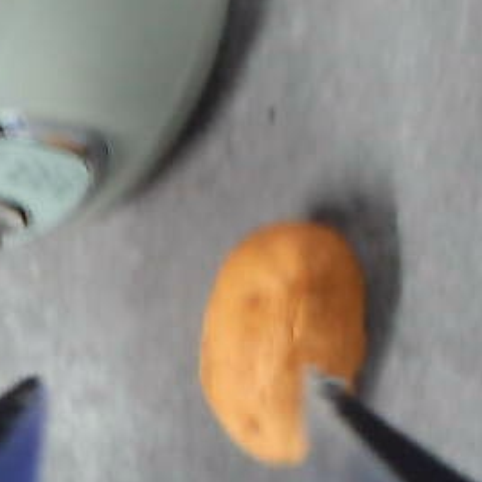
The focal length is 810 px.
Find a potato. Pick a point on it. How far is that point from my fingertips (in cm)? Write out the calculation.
Where the fingertips would meet: at (186, 395), depth: about 13.4 cm
Potato: at (281, 335), depth: about 29.6 cm
Forward = object depth - fingertip depth = 29.6 - 13.4 = 16.2 cm
Right of the fingertips: about 3.5 cm
Down from the fingertips: about 1.0 cm
Straight-line distance = sqrt(forward^2 + right^2 + down^2) = sqrt(16.2^2 + 3.5^2 + 1.0^2) = 16.6 cm
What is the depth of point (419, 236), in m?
0.319
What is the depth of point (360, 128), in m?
0.343
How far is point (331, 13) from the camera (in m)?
0.361
